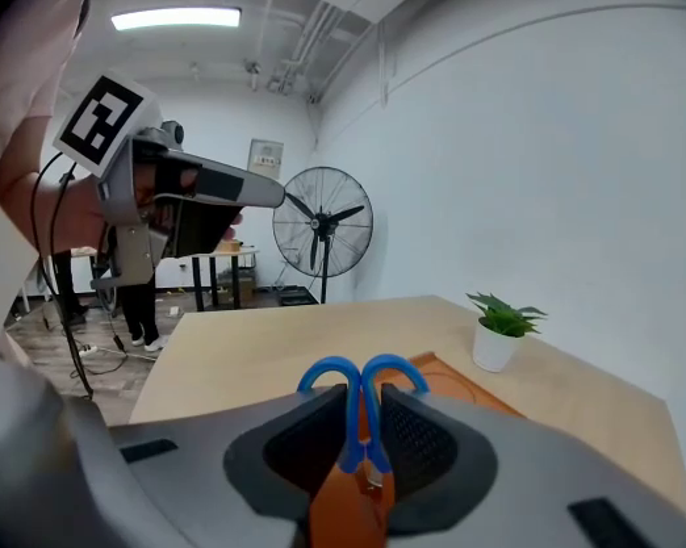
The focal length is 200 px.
Between pixel 277,122 and pixel 447,347, the lens is nearest to pixel 447,347.
From the viewpoint of this photo, pixel 459,318 is 23.8 inches away.
Checking pixel 372,344 against pixel 205,266, the one with less depth is pixel 372,344.
From the viewpoint of this photo, pixel 538,162 is 17.2 inches away.
Relative to the camera, pixel 309,355 sits at a depth of 15.0 inches.
As the crow flies, pixel 205,266 to pixel 538,162 is 124.8 inches.
The direct distance between pixel 459,318 and pixel 447,347 works out to 9.4 inches.
The straight-line distance between pixel 277,122 and pixel 372,344 is 119.3 inches.
